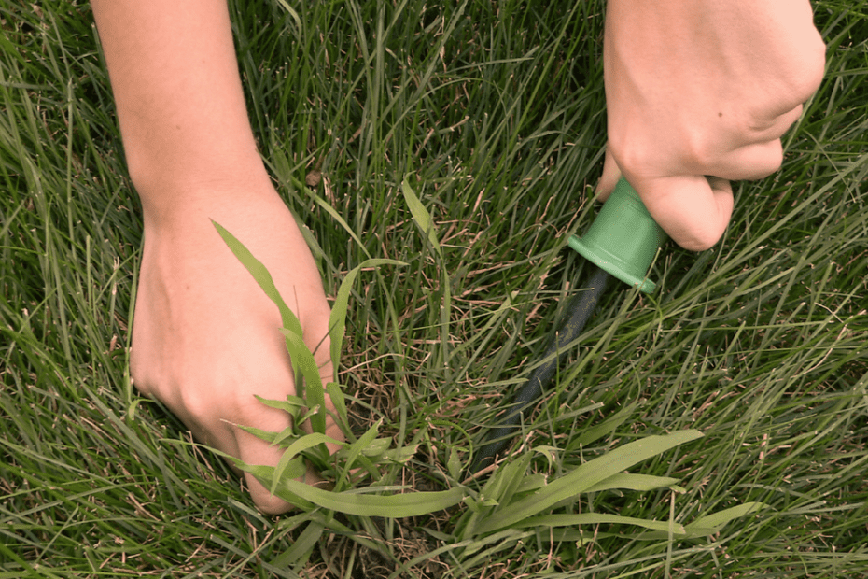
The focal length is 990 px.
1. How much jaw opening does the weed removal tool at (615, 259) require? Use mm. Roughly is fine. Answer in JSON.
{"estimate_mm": 29}
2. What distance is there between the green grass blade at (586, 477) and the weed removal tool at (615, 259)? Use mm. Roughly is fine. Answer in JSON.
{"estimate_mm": 95}
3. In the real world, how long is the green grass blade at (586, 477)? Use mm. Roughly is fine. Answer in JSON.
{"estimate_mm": 88}
